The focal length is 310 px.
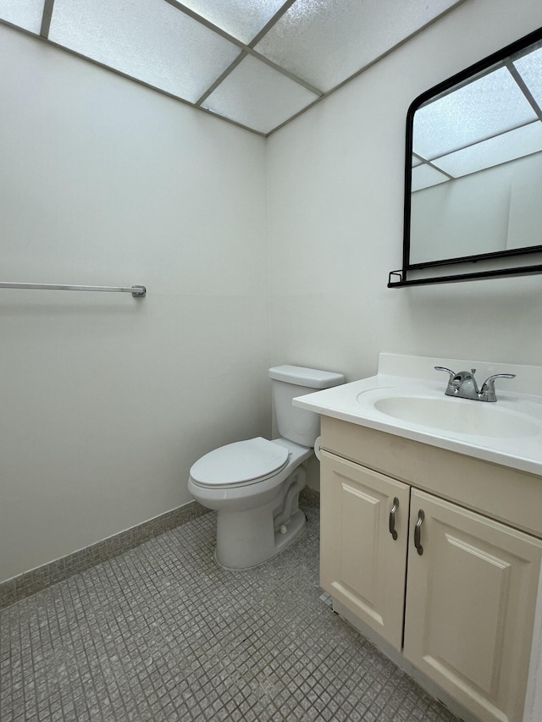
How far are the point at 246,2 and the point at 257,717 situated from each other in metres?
2.19

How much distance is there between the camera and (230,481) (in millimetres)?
1251

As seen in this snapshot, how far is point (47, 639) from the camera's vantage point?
1109 millimetres

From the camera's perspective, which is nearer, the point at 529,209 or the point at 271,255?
the point at 529,209

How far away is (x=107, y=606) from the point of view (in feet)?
4.05

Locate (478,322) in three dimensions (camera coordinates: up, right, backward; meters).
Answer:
(0.14, 0.74, -1.11)

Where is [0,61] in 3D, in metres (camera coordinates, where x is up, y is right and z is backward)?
(1.05, -0.94, -1.09)

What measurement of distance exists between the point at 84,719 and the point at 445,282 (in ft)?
5.74

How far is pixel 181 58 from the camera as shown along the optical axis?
49.1 inches

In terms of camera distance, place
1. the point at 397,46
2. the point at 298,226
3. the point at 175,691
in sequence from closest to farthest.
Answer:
1. the point at 175,691
2. the point at 397,46
3. the point at 298,226

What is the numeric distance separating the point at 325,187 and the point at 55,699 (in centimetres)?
217

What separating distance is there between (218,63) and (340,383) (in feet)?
4.78

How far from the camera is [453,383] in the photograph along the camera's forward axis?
1077mm

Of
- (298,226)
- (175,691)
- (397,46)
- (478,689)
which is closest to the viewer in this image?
(478,689)

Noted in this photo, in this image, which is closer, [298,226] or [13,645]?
[13,645]

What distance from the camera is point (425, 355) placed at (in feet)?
4.13

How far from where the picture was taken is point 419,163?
118 cm

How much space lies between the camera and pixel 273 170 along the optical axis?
1.81 meters

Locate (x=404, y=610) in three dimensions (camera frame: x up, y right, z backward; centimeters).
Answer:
(-71, 38, -89)

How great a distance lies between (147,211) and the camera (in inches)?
57.0

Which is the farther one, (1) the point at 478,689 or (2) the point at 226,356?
(2) the point at 226,356

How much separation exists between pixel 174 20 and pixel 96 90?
0.43 m

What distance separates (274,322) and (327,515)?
3.84 ft
